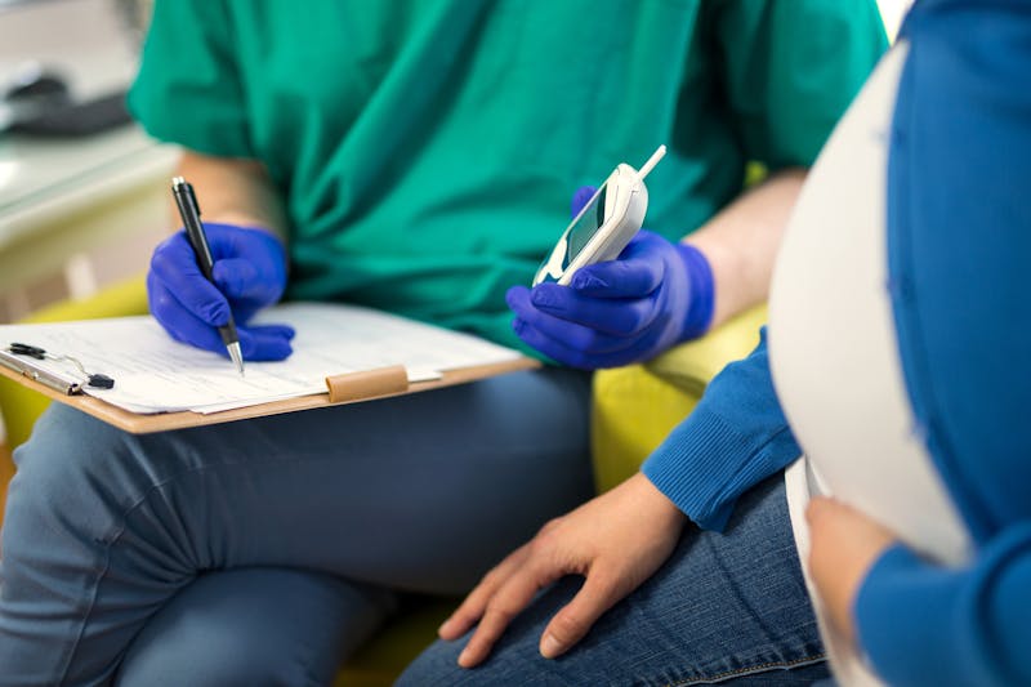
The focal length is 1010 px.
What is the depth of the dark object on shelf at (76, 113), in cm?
146.5
